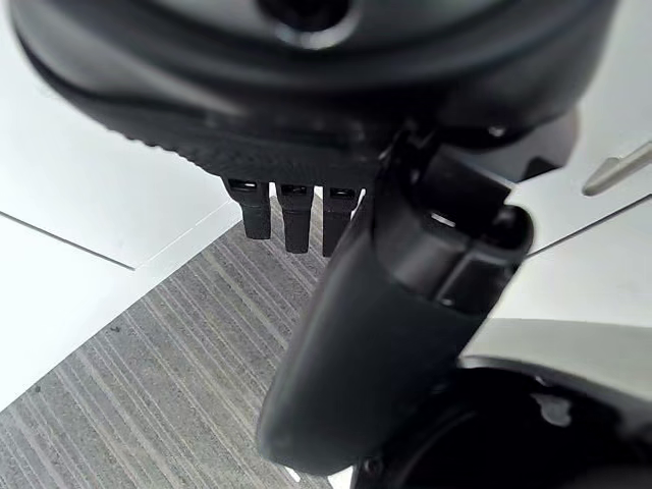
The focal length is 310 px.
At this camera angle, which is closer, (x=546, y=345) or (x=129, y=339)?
(x=546, y=345)

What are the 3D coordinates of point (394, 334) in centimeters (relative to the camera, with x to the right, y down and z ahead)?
(1.0, 1.5, 5.8)

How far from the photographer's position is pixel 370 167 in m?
0.06

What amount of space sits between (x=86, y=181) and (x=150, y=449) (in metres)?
0.52

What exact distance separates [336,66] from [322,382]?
6.0 cm

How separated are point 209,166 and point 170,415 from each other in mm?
702

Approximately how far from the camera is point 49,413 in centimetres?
60.5

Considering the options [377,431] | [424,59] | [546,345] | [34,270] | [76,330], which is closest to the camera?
[424,59]

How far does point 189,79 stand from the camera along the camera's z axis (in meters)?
0.05

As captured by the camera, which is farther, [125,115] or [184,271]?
[184,271]

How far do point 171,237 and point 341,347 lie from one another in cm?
60.6

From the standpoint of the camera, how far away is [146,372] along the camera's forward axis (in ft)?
2.06

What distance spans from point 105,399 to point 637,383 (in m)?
0.81

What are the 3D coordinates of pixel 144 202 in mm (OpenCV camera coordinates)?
(-292, -82, 458)

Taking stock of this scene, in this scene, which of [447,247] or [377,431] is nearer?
[447,247]

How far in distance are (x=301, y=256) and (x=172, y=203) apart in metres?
0.27

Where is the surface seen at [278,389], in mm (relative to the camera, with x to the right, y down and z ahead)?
(-15, 33, 76)

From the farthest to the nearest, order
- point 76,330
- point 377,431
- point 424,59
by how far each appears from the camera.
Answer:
point 76,330 > point 377,431 > point 424,59

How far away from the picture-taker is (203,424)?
1.997 feet

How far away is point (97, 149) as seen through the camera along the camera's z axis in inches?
13.64

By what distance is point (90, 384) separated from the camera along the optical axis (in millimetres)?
620

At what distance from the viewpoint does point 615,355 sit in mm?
103

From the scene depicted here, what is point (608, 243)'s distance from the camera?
20.1 centimetres
